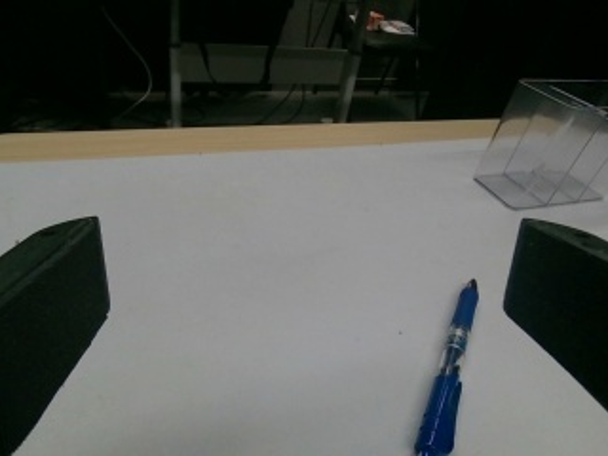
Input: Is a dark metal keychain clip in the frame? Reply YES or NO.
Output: NO
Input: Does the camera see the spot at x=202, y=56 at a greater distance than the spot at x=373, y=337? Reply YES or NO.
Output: YES
